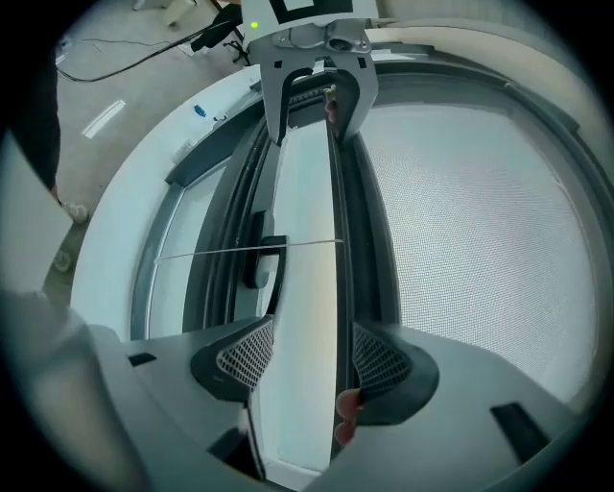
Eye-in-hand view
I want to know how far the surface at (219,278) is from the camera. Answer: Approximately 15.9 cm.
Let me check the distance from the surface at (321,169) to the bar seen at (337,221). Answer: Approximately 19.0 cm.
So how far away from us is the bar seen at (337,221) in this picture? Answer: About 11.1 cm.
